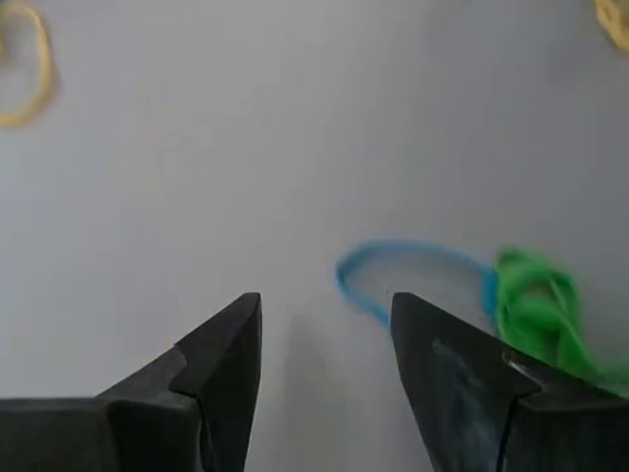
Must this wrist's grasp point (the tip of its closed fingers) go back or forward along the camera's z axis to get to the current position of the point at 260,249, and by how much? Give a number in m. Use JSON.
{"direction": "forward", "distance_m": 0.041}

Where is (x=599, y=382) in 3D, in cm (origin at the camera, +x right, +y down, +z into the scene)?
(8.0, 4.1, 12.3)

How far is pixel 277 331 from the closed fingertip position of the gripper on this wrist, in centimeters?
3.5

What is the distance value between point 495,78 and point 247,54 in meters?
0.104

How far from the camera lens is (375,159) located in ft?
0.527

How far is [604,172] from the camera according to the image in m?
0.149

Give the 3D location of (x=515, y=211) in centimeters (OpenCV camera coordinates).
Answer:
(6.7, -0.8, 14.7)

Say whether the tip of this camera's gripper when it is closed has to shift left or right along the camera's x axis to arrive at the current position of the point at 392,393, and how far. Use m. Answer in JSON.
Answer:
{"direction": "right", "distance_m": 0.020}

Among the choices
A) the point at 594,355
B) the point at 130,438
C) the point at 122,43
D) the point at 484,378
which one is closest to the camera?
the point at 130,438

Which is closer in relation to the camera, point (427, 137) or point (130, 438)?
point (130, 438)

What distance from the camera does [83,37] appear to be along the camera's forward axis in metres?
0.207

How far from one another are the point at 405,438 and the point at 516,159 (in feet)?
0.333

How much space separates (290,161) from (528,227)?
0.086 m

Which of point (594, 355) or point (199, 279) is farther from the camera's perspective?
point (199, 279)

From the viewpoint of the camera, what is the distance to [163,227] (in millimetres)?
159

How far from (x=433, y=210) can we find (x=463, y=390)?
8.7 centimetres

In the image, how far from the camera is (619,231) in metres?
0.141

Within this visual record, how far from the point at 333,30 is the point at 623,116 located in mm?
116

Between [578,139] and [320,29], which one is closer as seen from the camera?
[578,139]

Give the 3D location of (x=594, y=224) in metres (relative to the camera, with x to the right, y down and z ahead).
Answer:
(0.090, -0.004, 0.142)

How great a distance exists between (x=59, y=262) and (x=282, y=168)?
94 mm

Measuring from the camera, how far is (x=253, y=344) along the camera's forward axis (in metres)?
0.089

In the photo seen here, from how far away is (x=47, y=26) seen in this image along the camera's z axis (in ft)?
0.699

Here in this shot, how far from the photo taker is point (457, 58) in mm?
175

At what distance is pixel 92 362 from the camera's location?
14.1 cm

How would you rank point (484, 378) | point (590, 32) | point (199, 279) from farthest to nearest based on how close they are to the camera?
point (590, 32) → point (199, 279) → point (484, 378)

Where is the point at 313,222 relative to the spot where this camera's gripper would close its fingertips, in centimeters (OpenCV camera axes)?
(-0.3, -2.5, 4.3)
